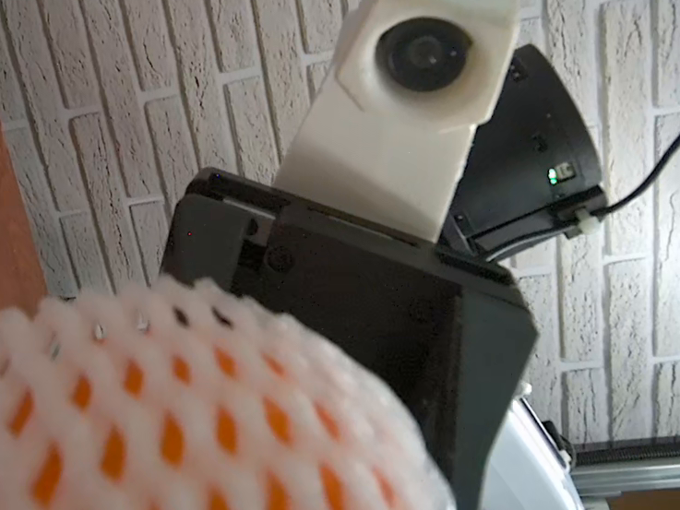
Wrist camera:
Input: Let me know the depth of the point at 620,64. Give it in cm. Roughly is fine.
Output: About 68 cm
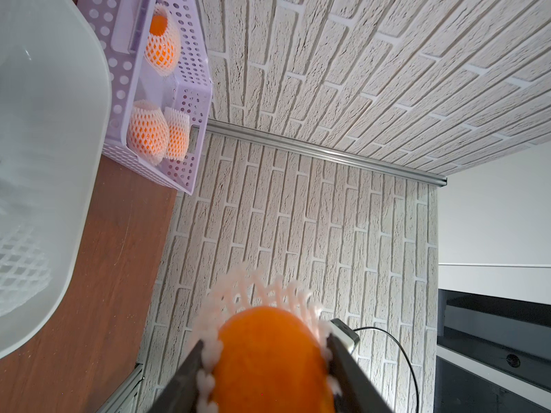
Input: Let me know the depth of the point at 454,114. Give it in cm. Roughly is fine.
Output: About 58 cm
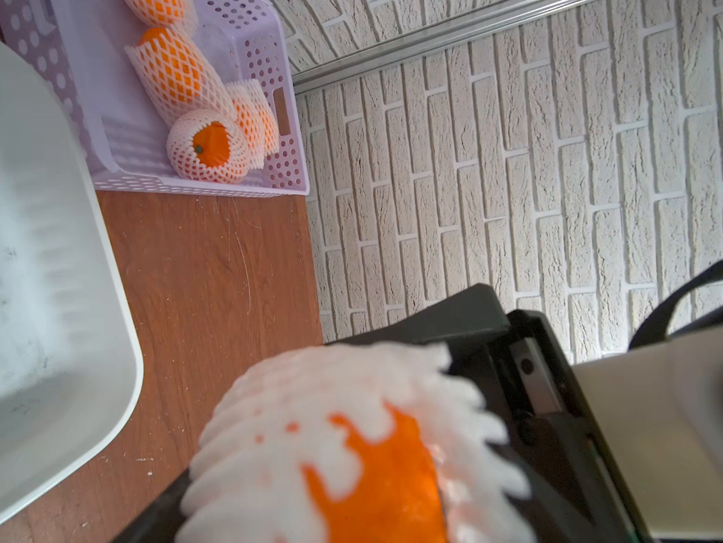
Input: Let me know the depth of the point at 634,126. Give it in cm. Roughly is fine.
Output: About 54 cm
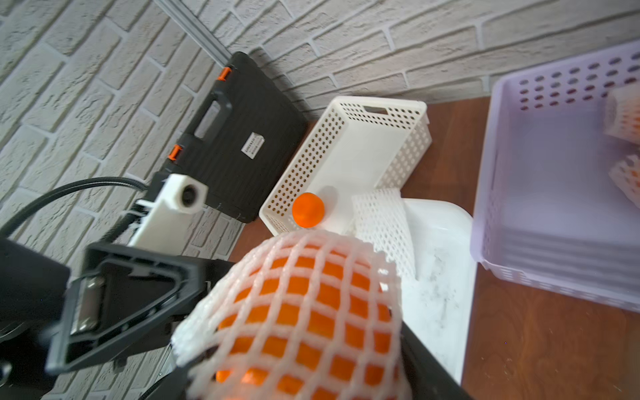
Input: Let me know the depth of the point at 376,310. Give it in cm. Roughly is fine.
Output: About 7 cm
